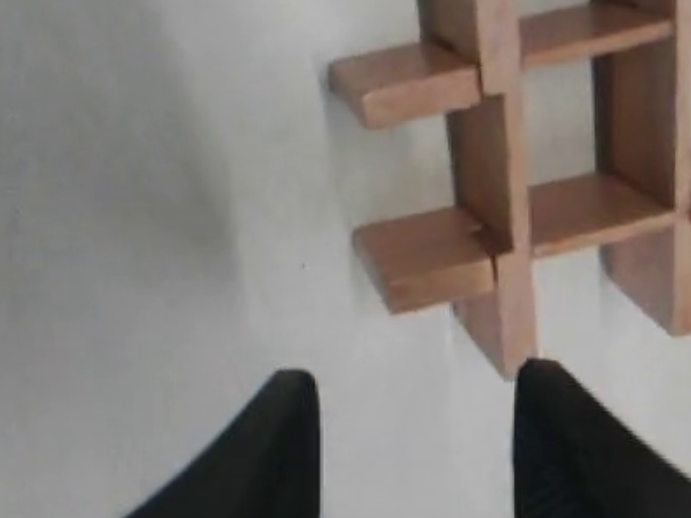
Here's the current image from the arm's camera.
Question: how far away is the spot at (41,326) from the camera in this shot
Answer: approx. 0.153 m

Question: depth from camera for the spot at (446,501)
Answer: approx. 0.184 m

Question: What's the depth to the spot at (238,2)?
Answer: approx. 0.140 m

Question: So how far away from us is the spot at (140,359) in this picture?
Answer: approx. 0.159 m

Question: depth from camera for the spot at (223,326)
Answer: approx. 0.160 m

Question: Where along the depth axis is the spot at (471,209), counting from the camera?
Answer: approx. 0.154 m

Question: Using depth, how far is the spot at (238,2) from the spot at (223,326)?
Answer: approx. 0.058 m

